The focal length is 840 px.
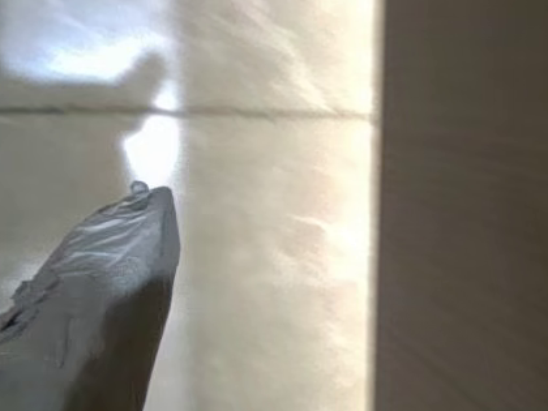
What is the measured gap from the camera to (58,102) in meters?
0.615

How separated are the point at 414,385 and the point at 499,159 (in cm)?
12.5

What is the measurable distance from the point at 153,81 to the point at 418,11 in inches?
11.54

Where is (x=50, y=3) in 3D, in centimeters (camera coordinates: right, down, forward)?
(-14.8, -13.5, 60.7)

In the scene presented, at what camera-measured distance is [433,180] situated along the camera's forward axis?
36.4cm

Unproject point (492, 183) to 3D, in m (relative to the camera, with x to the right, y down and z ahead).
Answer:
(0.084, -0.009, 0.319)

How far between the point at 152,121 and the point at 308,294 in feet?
0.588

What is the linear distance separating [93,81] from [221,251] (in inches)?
5.97

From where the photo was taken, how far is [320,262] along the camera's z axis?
2.222 ft

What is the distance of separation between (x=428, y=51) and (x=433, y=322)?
119mm

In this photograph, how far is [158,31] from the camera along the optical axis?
24.69 inches

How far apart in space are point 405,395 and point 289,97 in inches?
12.53

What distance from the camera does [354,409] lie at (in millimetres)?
701

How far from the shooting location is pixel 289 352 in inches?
26.65

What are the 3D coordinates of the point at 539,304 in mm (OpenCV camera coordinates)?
(95, 35, 290)

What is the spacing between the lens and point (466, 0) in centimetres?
34.0

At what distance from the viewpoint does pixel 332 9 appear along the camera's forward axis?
0.657 m

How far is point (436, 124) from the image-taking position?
36.2 centimetres
